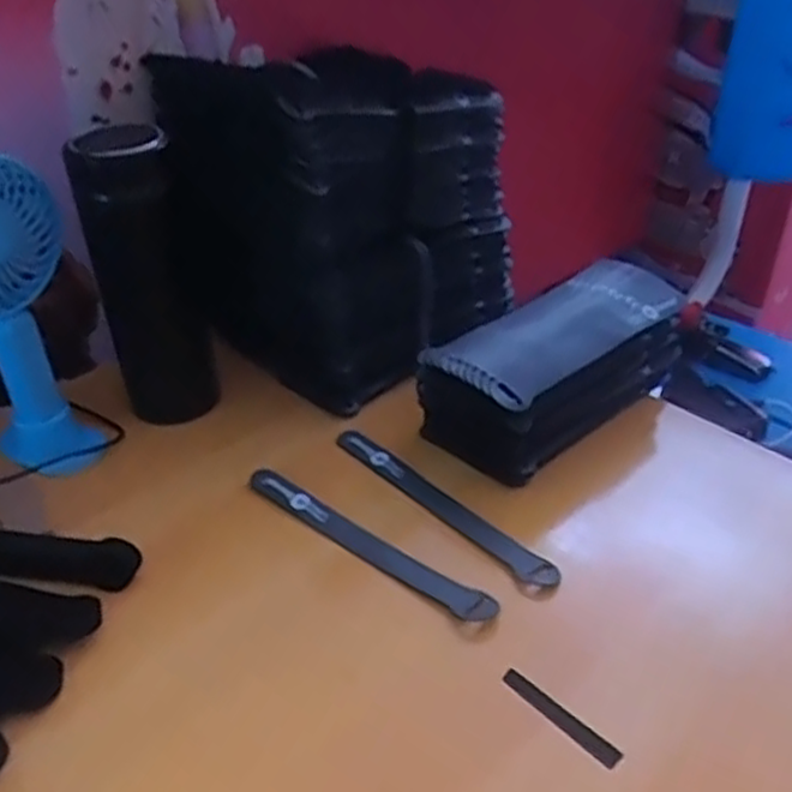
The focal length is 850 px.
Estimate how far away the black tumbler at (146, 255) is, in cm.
62.7
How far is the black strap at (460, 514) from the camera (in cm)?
56.2
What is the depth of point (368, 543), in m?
0.53
